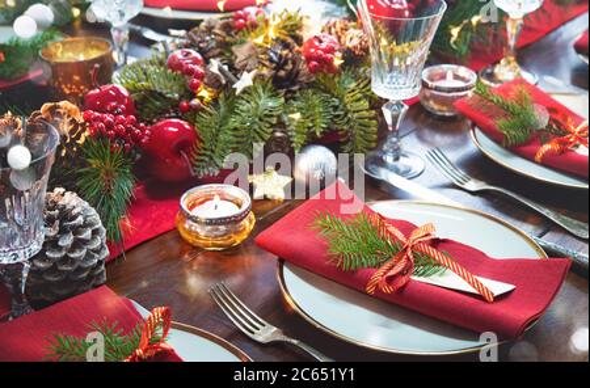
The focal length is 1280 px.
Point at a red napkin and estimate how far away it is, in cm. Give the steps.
Pixel: (418, 292)
Endpoints: (266, 230), (547, 306)
Span in the image = sqrt((547 - 266)^2 + (306 - 230)^2) = 291 px
Physical span ≈ 22.4 cm
Depth = focal length * physical span / span in the image = 1280 * 22.4 / 291 = 98.5 cm
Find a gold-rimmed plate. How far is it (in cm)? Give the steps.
Pixel: (393, 319)
Endpoints: (312, 324), (525, 235)
Span in the image = sqrt((525 - 312)^2 + (324 - 235)^2) = 231 px
Physical span ≈ 17.8 cm
Depth = focal length * physical span / span in the image = 1280 * 17.8 / 231 = 98.6 cm
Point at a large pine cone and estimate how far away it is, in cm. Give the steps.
Pixel: (68, 251)
Endpoints: (55, 302), (79, 197)
Span in the image = sqrt((79 - 55)^2 + (302 - 197)^2) = 108 px
Physical span ≈ 8.5 cm
Depth = focal length * physical span / span in the image = 1280 * 8.5 / 108 = 100.7 cm
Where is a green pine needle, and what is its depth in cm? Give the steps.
Pixel: (365, 245)
Endpoints: (312, 226), (443, 271)
Span in the image = sqrt((443 - 312)^2 + (271 - 226)^2) = 139 px
Physical span ≈ 11.2 cm
Depth = focal length * physical span / span in the image = 1280 * 11.2 / 139 = 103.1 cm
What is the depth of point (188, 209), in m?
1.098
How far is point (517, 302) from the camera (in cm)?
96.9
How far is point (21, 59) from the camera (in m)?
1.354
